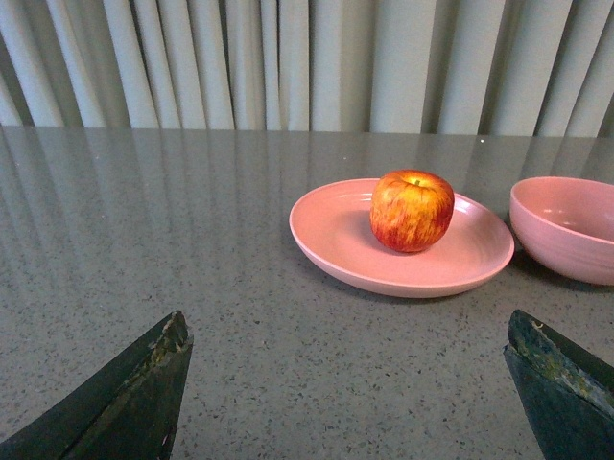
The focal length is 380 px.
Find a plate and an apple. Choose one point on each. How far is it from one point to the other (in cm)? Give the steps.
Plate: pixel (329, 219), depth ≈ 38.2 cm
Apple: pixel (413, 200), depth ≈ 29.9 cm
Offset across the image ≈ 6.1 cm
Depth offset = 38.2 - 29.9 = 8.3 cm
Distance = sqrt(offset across the image^2 + depth offset^2) = sqrt(6.1^2 + 8.3^2) = 10.3 cm
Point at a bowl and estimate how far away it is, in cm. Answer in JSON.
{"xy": [561, 216], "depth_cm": 37.1}
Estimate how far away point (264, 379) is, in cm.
22.4
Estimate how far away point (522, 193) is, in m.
0.347
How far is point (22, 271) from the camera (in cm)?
31.4
